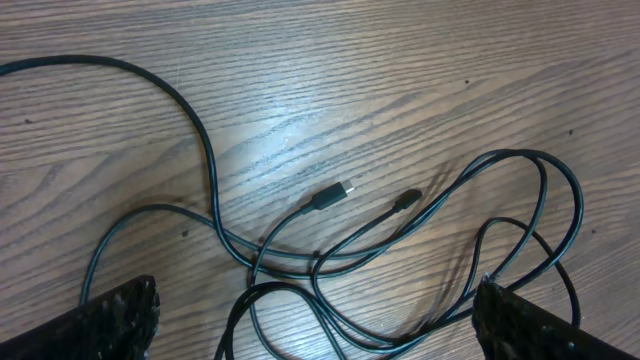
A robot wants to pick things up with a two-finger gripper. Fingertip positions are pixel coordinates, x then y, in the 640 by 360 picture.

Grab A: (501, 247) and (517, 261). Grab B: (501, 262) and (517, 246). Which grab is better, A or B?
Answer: A

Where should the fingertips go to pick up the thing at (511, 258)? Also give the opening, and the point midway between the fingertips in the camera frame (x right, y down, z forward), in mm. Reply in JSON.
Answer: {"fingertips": [[511, 229], [529, 241]], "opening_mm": 25, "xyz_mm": [190, 52, 308]}

